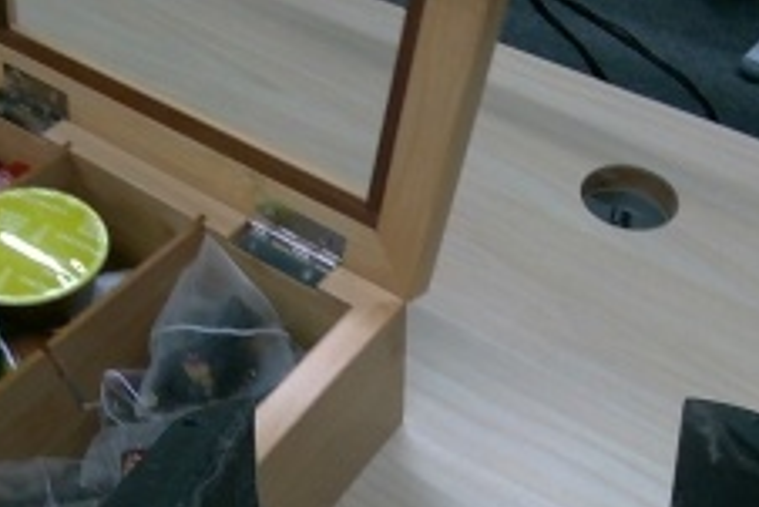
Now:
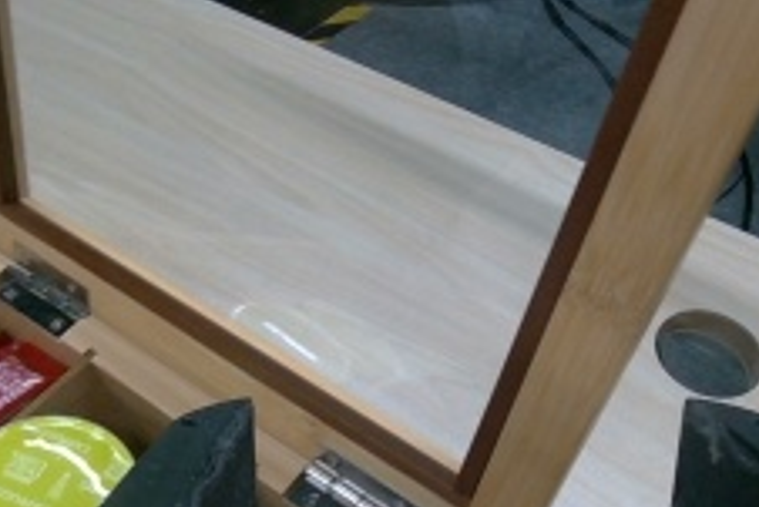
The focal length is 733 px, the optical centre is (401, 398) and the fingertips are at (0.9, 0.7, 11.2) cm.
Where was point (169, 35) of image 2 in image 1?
out of view
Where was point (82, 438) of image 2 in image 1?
[60, 204]
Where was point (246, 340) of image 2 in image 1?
[198, 118]
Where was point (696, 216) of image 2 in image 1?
out of view
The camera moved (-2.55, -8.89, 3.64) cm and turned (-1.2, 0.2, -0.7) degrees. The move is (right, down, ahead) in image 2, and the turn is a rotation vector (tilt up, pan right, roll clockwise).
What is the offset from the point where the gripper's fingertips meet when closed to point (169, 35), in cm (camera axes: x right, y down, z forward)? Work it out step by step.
In image 1: out of view, so can't triangulate
Estimated depth ≈ 19.6 cm
Right of the camera = (x − centre x) × depth / focal length = (169 − 401) × 19.6 / 733 = -6.2 cm
Down from the camera = (y − centre y) × depth / focal length = (35 − 398) × 19.6 / 733 = -9.7 cm
Offset = (right, down, depth) − fingertips = (-6.2, -9.7, 19.6) − (0.9, 0.7, 11.2) = (-7.1, -10.4, 8.4) cm
Between the fingers? no
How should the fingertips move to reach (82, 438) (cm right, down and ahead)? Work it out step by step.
In image 1: (60, 204)
Lens distortion: small
With the camera's turn undone = (60, 204) rotated by (1.2, -0.2, 0.7) degrees = (57, 183)
Parallax in y = 183 − 438 = -255 px
Pixels from centre = 183 − 398 = -215 px
Depth = (focal length × move down − pixels from centre × move ahead) / parallax = (733 × (-8.89) − (-215) × 3.64) / (-255) = (-6516.37 − (-782.6)) / (-255) = -5733.77 / (-255) = 22.5 cm
Right of the camera = (x − centre x) × depth / focal length = (82 − 401) × 22.5 / 733 = -9.8 cm
Down from the camera = (y − centre y) × depth / focal length = (438 − 398) × 22.5 / 733 = 1.2 cm
Offset = (right, down, depth) − fingertips = (-9.8, 1.2, 22.5) − (0.9, 0.7, 11.2) = (-10.7, 0.5, 11.3) cm
Between the fingers? no
